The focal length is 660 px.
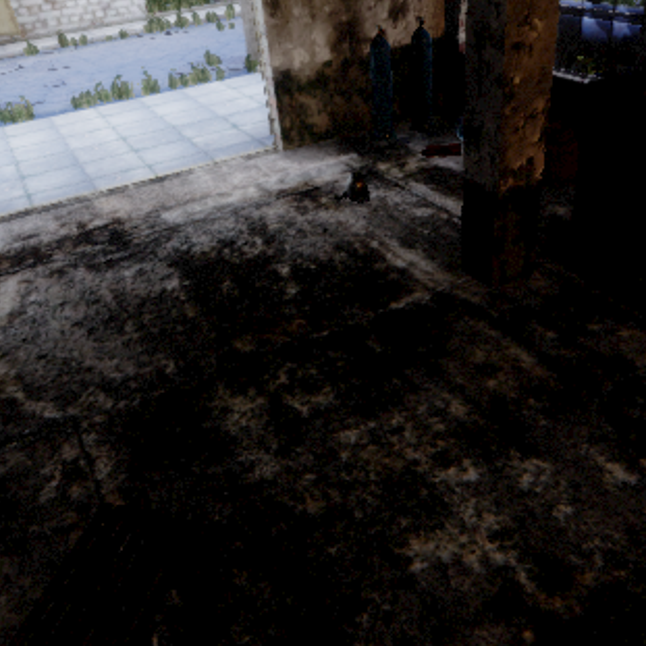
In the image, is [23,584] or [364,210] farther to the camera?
[364,210]

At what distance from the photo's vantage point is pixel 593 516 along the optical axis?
14.0 feet

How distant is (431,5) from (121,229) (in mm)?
6371

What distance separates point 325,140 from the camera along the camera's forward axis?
38.6 ft

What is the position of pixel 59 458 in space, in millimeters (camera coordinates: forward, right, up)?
(5403, -2150, -1129)

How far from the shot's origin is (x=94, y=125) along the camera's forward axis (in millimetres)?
14568

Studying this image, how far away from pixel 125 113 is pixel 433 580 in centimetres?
1365

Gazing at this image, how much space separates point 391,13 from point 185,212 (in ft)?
15.9

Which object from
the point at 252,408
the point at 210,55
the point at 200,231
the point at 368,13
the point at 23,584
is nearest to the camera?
the point at 23,584

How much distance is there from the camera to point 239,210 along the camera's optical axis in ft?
31.2

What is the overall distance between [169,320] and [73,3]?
76.3ft

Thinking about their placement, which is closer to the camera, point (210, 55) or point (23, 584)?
point (23, 584)

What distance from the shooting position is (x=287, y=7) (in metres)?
10.6

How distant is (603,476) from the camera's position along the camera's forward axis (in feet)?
15.0

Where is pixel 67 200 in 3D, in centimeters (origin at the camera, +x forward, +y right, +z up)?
(1056, -388, 180)

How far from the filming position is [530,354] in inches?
233

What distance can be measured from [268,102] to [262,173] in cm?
141

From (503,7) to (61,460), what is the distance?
5.12 m

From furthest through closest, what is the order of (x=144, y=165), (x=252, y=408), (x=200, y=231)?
(x=144, y=165), (x=200, y=231), (x=252, y=408)

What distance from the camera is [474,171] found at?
665 centimetres

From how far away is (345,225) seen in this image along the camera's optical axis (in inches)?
343

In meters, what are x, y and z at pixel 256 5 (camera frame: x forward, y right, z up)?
(10.60, -0.97, 4.65)

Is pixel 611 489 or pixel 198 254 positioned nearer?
pixel 611 489
